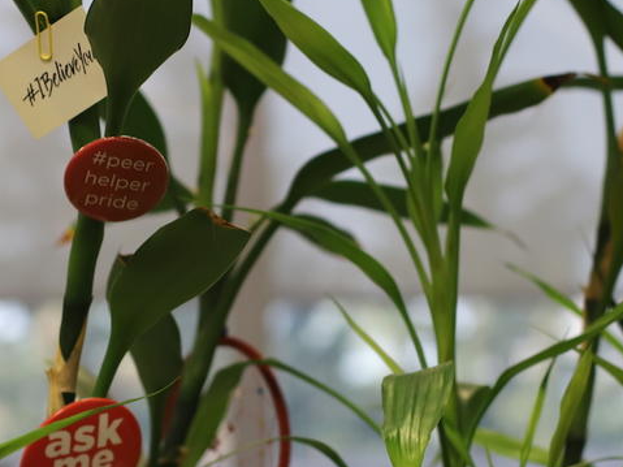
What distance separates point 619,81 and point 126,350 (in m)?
0.37

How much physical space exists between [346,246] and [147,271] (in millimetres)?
156

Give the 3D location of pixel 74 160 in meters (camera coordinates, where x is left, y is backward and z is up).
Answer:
(0.11, -0.62, 0.03)

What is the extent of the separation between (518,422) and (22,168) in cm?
193

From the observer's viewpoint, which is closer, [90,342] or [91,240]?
[91,240]

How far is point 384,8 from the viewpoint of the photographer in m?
0.75

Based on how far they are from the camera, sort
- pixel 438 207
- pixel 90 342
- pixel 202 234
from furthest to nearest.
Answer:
pixel 90 342 > pixel 438 207 > pixel 202 234

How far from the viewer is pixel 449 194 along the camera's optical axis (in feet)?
2.46

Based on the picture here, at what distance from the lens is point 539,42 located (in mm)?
4663

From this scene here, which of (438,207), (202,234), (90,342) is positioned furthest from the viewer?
(90,342)

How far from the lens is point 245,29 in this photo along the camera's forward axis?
814mm

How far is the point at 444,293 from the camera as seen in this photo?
733 mm

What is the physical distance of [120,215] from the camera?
26.1 inches

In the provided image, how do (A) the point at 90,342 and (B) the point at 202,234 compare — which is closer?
(B) the point at 202,234

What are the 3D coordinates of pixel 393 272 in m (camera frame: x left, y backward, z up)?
(-0.26, -4.33, -0.13)

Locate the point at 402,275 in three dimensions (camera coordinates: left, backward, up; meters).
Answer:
(-0.30, -4.49, -0.14)

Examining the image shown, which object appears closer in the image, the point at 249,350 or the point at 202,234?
the point at 202,234

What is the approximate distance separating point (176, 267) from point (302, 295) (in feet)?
12.8

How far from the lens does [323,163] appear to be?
788 millimetres

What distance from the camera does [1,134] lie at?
4.45 meters

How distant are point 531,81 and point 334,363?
12.5 feet

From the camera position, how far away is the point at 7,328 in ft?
14.8

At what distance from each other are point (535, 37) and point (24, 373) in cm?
211
